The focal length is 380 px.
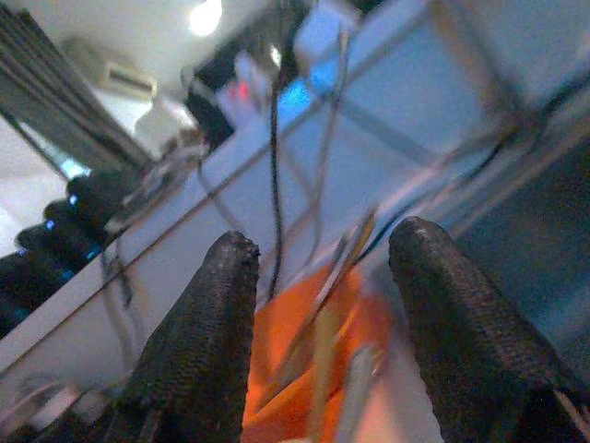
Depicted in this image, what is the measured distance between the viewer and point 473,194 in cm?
45.1

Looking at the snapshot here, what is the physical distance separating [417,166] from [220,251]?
44.4 cm

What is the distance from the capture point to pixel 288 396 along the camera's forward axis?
0.269 meters

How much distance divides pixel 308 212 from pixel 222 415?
0.437 meters

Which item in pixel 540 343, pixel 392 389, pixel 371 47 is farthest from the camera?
pixel 371 47

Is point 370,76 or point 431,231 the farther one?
point 370,76

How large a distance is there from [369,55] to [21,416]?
27.66 inches

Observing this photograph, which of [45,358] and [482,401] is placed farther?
[45,358]

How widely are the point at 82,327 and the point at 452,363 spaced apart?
63.3cm

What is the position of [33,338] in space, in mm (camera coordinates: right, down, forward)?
(-410, 179, 580)

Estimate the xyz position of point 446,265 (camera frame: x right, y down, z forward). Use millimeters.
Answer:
(31, 9, 77)

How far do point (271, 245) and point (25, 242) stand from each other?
0.385 metres

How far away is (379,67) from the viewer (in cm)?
45.2

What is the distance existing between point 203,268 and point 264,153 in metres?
0.404

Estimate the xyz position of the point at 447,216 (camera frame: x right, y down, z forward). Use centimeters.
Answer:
(18.2, -0.8, 45.2)

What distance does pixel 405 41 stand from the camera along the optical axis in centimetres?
44.4

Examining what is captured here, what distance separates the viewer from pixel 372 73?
45.3cm

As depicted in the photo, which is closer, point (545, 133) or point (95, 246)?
point (545, 133)

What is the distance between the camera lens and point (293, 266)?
1.706 feet

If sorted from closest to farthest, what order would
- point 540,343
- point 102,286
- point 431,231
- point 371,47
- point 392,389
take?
1. point 540,343
2. point 431,231
3. point 392,389
4. point 371,47
5. point 102,286

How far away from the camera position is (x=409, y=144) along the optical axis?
47.9 cm

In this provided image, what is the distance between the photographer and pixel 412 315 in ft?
0.292

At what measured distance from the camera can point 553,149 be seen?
1.367 feet
